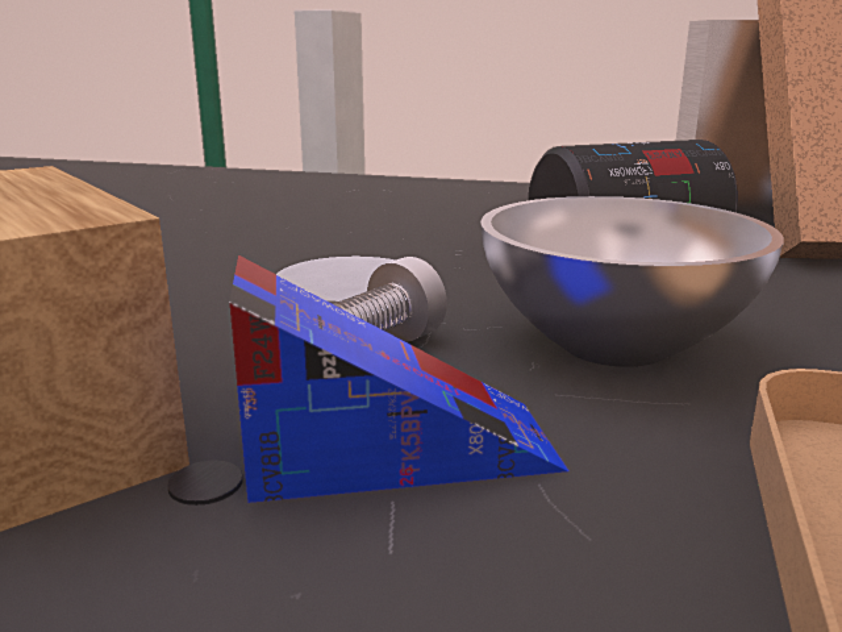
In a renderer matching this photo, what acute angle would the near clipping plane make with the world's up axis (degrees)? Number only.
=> 20
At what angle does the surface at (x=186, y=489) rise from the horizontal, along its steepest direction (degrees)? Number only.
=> 0
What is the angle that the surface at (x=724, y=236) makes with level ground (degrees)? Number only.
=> 75
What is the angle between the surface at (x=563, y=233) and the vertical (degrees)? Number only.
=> 23
